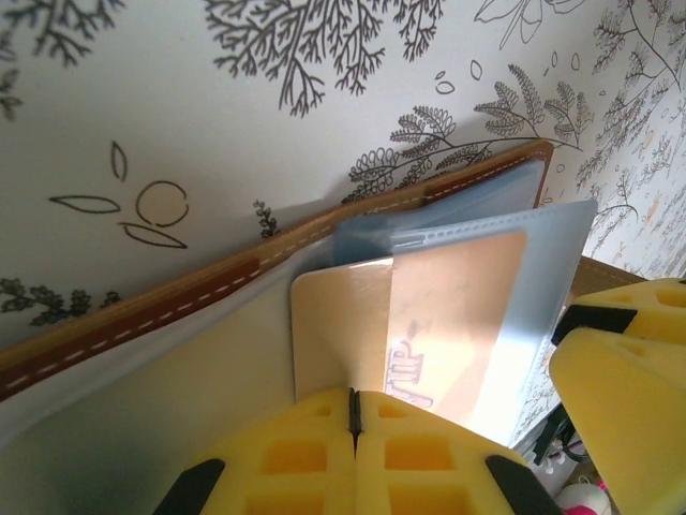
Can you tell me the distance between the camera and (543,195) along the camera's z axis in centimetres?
14.6

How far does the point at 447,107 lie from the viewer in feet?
0.300

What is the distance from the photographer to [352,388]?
0.090 meters

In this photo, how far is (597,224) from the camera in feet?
0.669

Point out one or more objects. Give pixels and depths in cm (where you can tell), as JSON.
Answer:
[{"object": "clear sleeve", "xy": [557, 268]}, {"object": "beige credit card", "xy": [429, 322], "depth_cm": 9.7}]

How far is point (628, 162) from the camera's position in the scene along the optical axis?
0.625ft

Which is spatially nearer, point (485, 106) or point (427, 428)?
point (427, 428)

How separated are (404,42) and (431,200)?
0.035 metres

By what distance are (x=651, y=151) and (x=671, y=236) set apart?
201 mm

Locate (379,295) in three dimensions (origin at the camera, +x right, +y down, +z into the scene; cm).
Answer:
(0.7, 0.8, 8.5)

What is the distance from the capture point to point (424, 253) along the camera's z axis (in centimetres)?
8.6

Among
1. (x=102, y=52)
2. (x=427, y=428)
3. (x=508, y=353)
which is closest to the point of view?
(x=102, y=52)

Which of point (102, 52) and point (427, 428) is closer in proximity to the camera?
point (102, 52)

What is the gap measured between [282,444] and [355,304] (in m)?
0.029

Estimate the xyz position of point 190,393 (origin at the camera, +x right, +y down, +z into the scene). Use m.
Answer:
(-0.027, 0.024, 0.073)

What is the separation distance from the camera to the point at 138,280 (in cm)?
6.3

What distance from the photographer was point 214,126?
0.198ft

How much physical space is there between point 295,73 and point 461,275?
0.182ft
